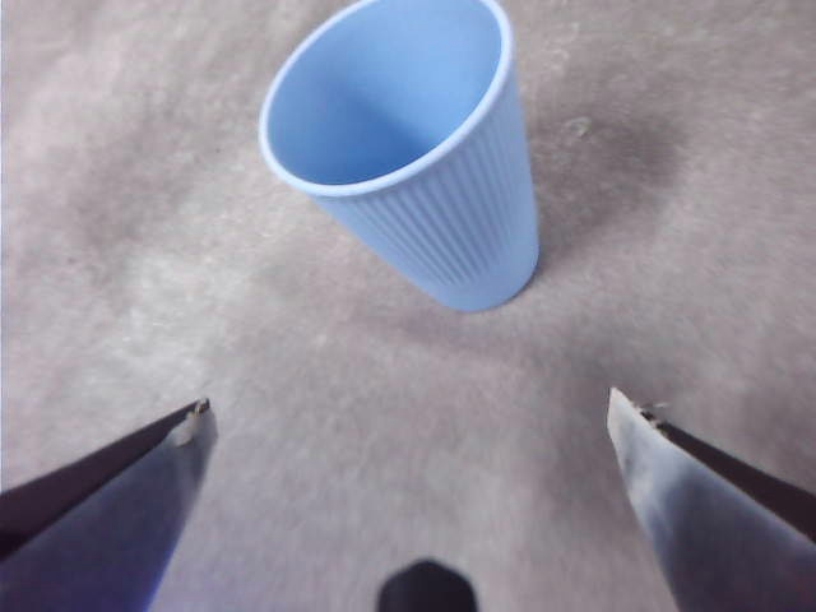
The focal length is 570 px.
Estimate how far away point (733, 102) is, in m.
0.244
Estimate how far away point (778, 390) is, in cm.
19.1
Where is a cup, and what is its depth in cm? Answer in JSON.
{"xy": [392, 120], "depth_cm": 23.0}
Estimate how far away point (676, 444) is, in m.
0.093
